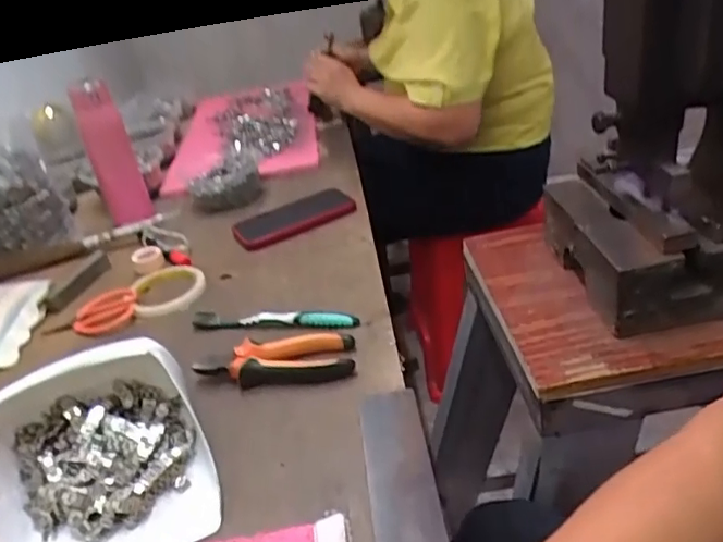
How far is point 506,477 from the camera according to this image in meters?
1.114

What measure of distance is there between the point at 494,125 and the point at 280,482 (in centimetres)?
91.1

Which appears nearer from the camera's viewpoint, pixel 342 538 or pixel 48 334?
pixel 342 538

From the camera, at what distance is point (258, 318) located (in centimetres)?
66.7

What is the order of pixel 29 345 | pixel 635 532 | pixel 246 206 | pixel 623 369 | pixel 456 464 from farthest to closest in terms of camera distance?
pixel 456 464, pixel 246 206, pixel 29 345, pixel 623 369, pixel 635 532

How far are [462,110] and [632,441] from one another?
2.471ft

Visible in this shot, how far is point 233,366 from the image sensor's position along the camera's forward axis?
0.587m

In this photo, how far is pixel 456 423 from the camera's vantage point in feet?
3.397

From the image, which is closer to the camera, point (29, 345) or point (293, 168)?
point (29, 345)

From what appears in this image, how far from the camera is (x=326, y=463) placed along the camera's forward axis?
1.604 feet

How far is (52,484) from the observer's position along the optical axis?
0.473 m

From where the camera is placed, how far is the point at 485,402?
39.50 inches

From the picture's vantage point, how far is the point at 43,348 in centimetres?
71.2

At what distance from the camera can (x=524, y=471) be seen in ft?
2.201

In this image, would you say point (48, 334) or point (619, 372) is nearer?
point (619, 372)

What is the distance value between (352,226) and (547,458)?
1.220 feet

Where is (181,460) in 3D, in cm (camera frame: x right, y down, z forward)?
(-14.5, 15.3, 50.1)

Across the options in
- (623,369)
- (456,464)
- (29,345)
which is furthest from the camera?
(456,464)

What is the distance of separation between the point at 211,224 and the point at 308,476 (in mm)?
510

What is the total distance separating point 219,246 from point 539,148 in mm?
901

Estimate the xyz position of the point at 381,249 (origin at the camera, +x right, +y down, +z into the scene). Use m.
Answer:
(0.061, -0.064, 1.882)

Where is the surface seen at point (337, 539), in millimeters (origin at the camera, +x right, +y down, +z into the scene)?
(-17, 183, 424)
